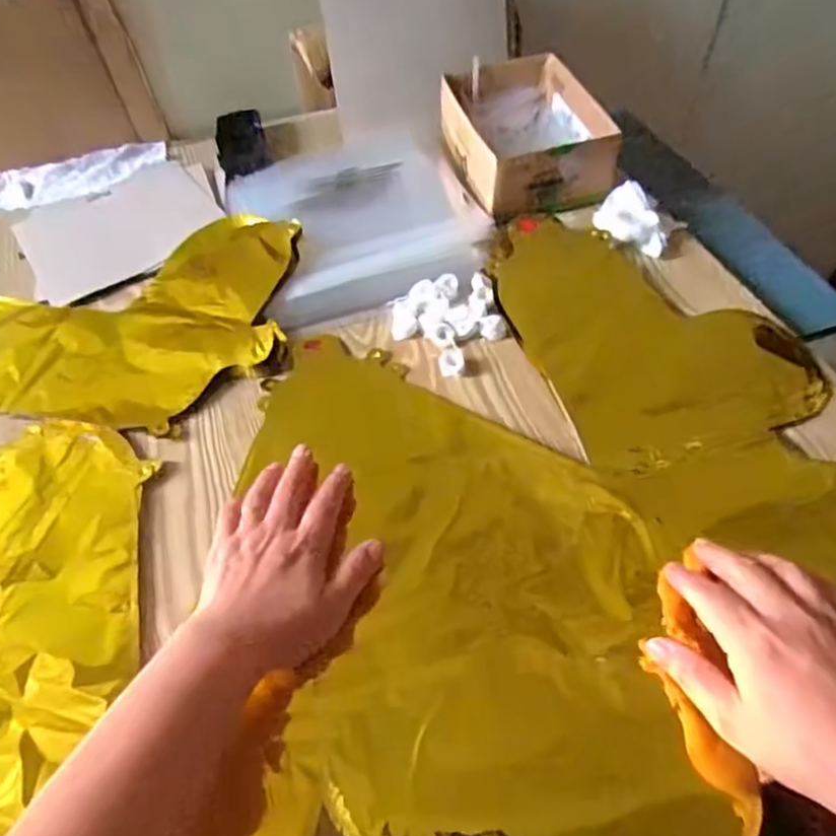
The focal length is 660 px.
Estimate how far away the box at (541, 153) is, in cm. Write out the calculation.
Edge pixels: (441, 134), (621, 134)
Actual span: about 19.0 cm
Span in pixels = 621 - 441 = 180 px
Distance from the camera = focal length * actual span / span in pixels = 660 * 19.0 / 180 = 69.7 cm
